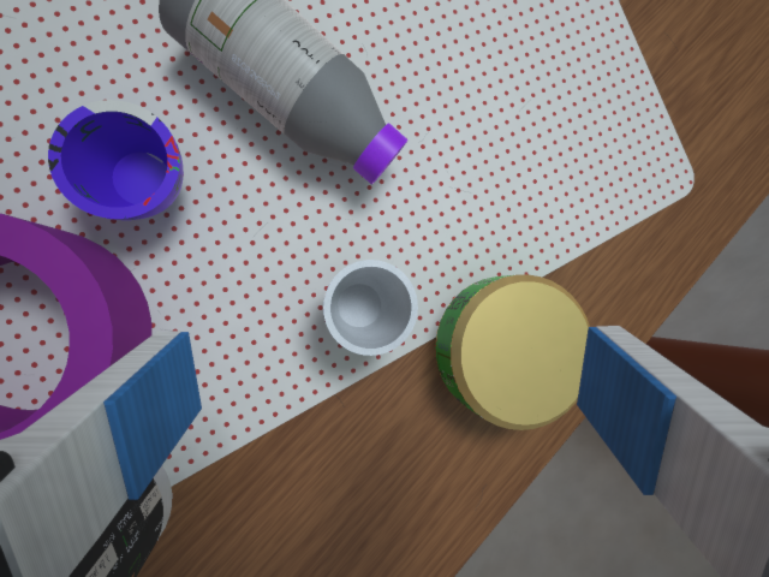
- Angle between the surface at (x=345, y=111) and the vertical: 63 deg
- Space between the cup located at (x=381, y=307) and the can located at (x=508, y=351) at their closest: 2.6 cm
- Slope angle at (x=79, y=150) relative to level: 80 deg
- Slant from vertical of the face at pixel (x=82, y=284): 90 deg
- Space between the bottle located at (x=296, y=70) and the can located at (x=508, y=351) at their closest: 8.0 cm
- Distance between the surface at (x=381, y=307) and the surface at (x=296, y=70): 12.8 cm
